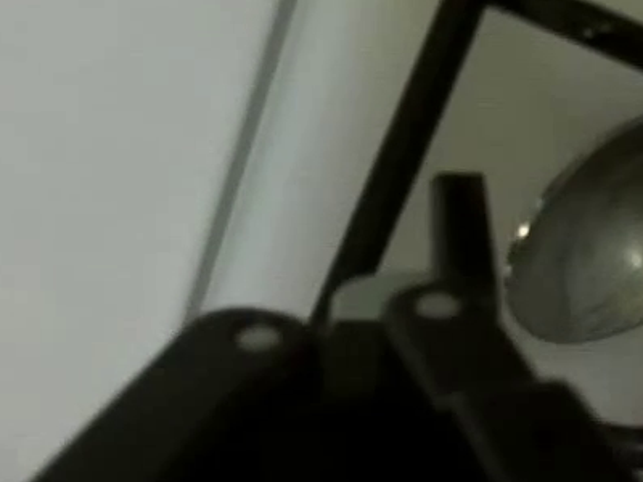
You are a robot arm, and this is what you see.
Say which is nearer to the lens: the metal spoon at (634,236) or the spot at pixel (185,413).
Should be the spot at pixel (185,413).
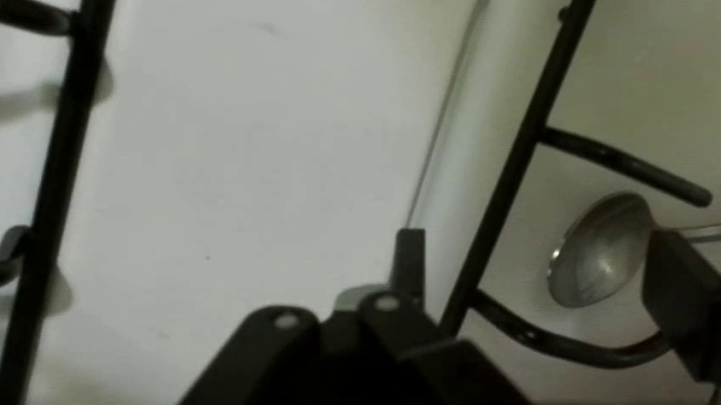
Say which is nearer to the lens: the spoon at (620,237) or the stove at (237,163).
Should be the stove.
